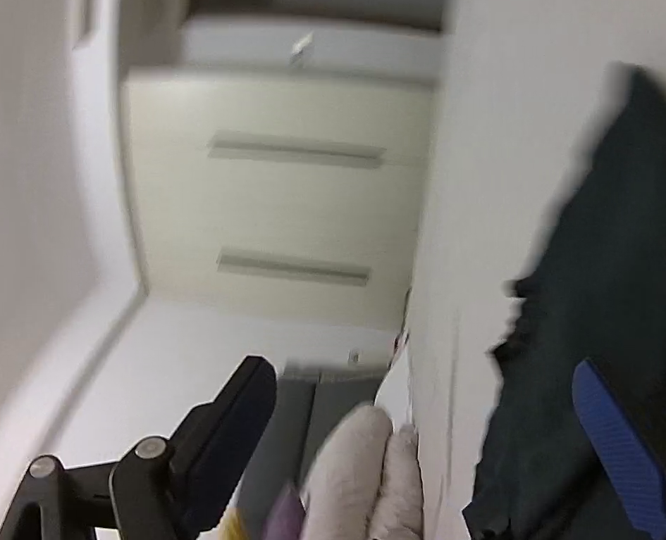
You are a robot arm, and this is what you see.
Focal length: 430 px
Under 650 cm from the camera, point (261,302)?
yes
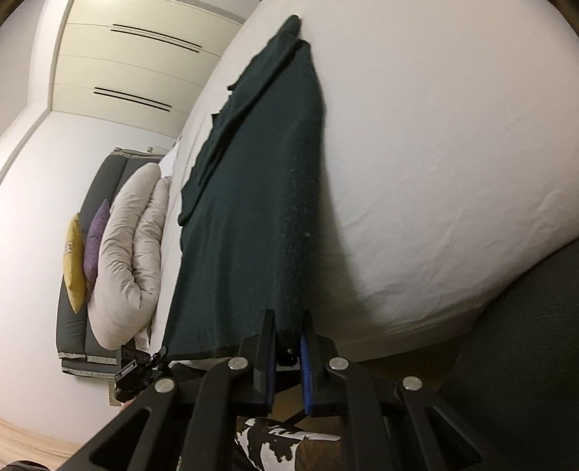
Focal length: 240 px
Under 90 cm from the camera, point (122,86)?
no
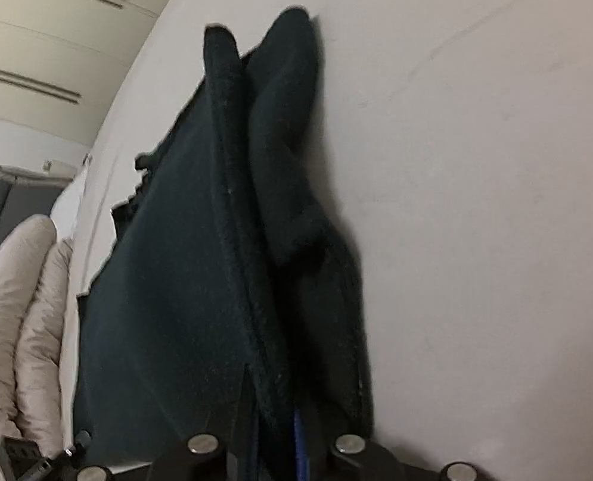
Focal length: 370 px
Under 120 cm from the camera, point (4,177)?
no
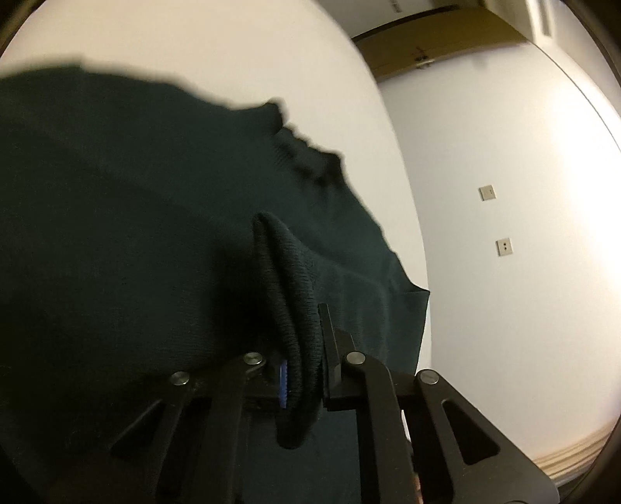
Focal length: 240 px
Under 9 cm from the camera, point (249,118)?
no
